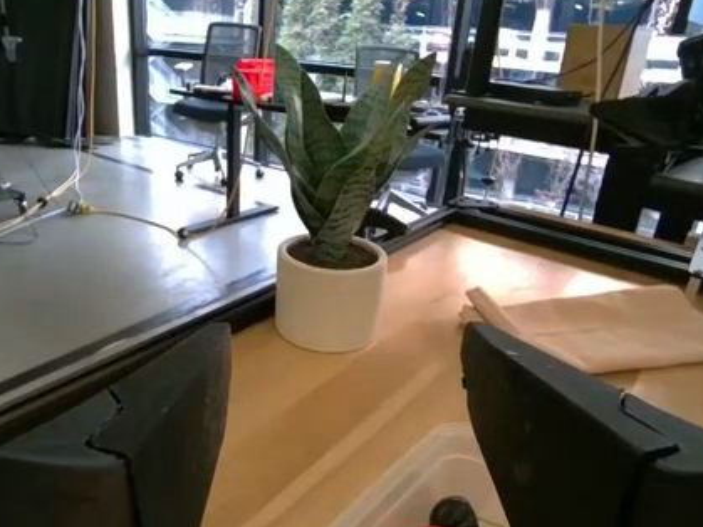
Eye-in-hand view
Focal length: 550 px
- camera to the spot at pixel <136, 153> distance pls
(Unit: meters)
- ~4.270 m
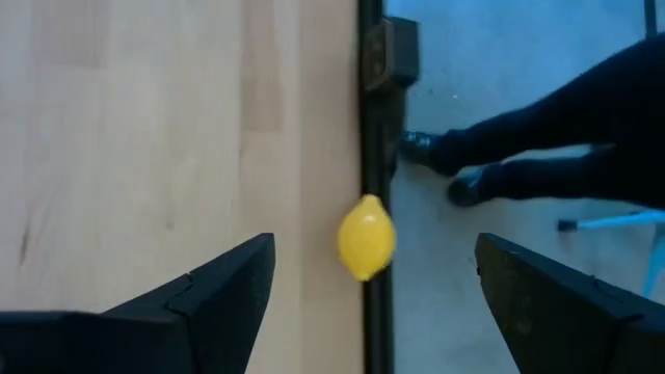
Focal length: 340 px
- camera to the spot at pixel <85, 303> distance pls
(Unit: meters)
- ~0.225 m
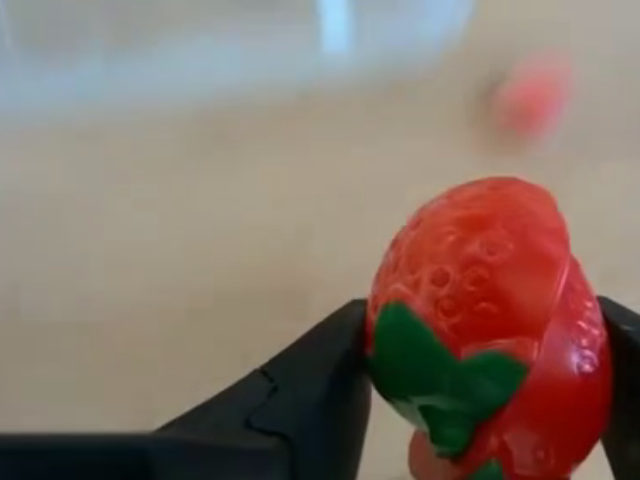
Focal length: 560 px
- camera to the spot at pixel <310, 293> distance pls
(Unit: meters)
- ~0.223 m
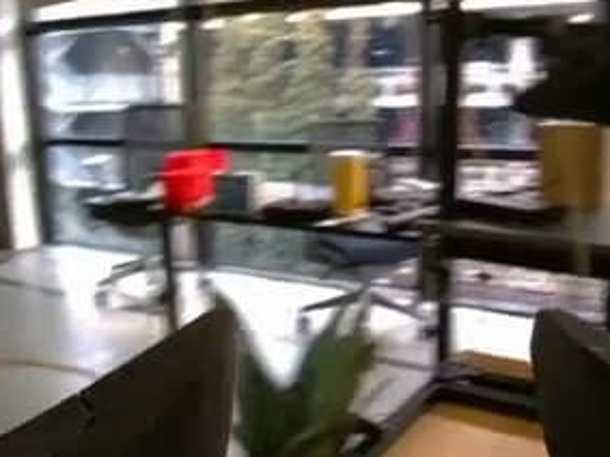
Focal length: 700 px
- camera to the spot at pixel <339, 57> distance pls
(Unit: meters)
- ~3.632 m
